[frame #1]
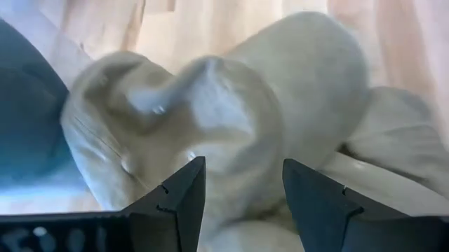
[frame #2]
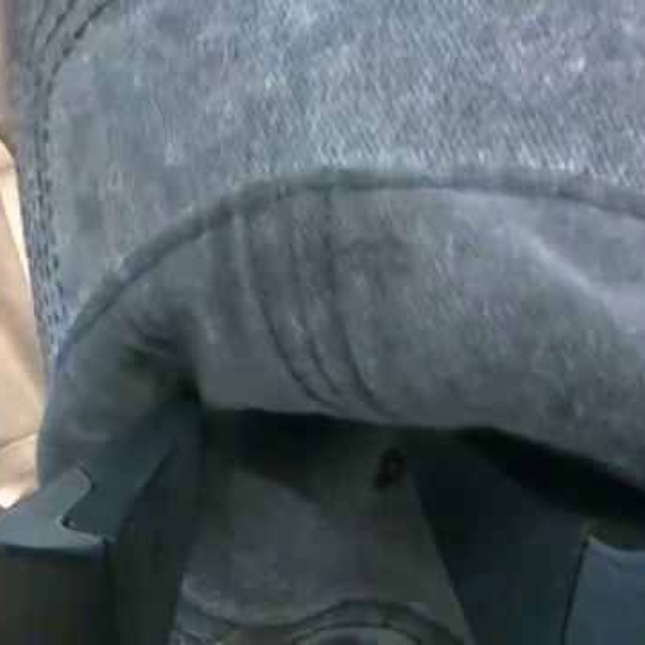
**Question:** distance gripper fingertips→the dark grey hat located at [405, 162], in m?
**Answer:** 0.055 m

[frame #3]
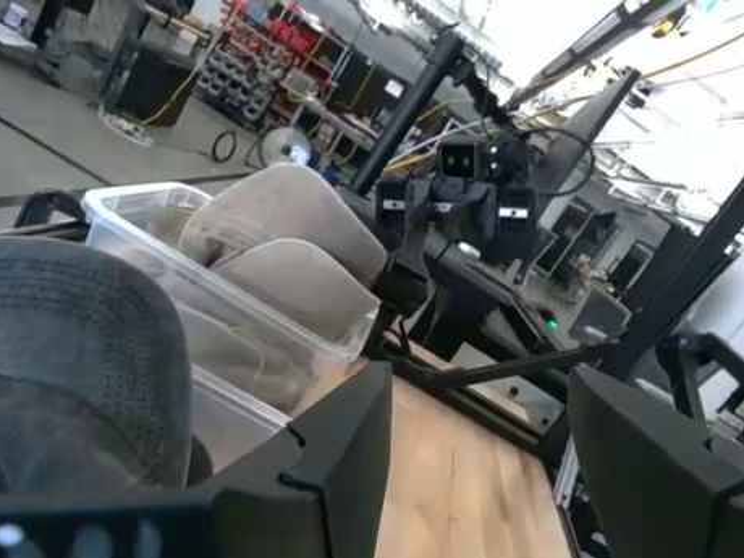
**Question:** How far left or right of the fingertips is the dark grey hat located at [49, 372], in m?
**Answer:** 0.183 m left

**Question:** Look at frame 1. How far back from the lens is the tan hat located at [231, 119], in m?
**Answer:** 0.148 m

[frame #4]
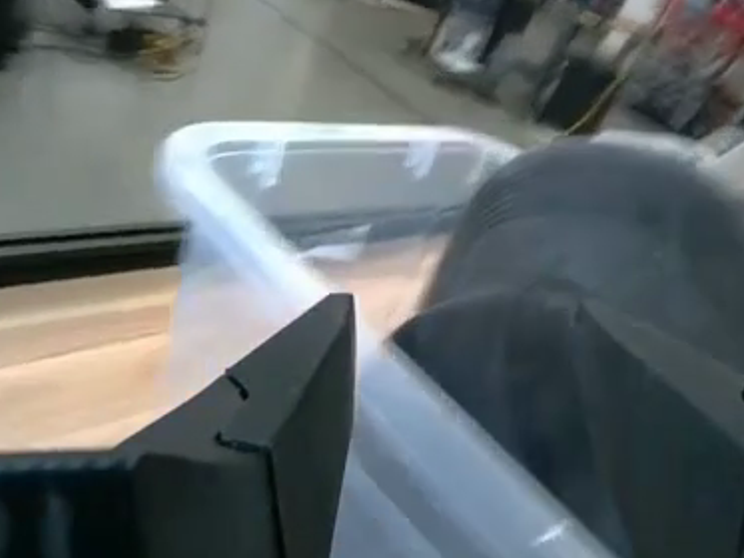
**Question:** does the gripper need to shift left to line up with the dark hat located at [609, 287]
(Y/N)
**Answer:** N

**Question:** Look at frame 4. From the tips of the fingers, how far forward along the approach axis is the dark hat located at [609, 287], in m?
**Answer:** 0.108 m

